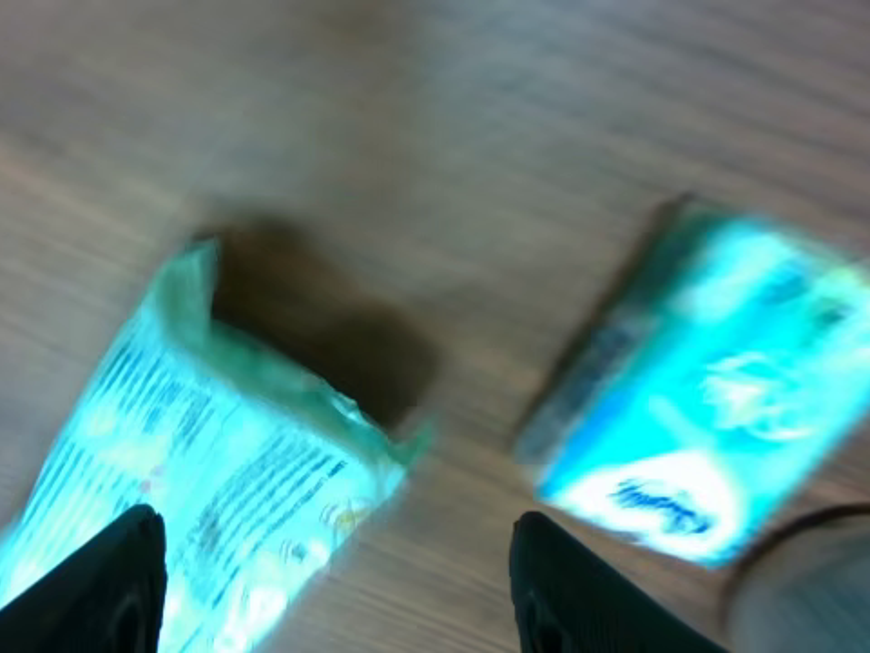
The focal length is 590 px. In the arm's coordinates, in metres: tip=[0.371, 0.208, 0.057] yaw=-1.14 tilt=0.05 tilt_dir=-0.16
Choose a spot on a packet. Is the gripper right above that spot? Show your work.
Packet: at (751, 347)
Going straight down, the gripper lands at: (350, 434)
Error right in the picture: about 0.084 m
Error up in the picture: about 0.018 m
Picture right, in the arm's axes = (cos(yaw), sin(yaw)) = (cos(-1.14), sin(-1.14)) = (0.418, -0.909)
Picture up, in the arm's axes = (-sin(yaw), cos(yaw)) = (0.909, 0.418)
Move = error right * picture right + error up * picture up = 0.084 * (0.418, -0.909) + 0.018 * (0.909, 0.418) = (0.051, -0.069) m
New position = tip + move = (0.371, 0.208) + (0.051, -0.069) = (0.422, 0.139) m
Length of the move = sqrt(0.051^2 + (-0.069)^2) = 0.086 m
Lined up (within 0.02 m)? 0.086 >= 0.02, so no
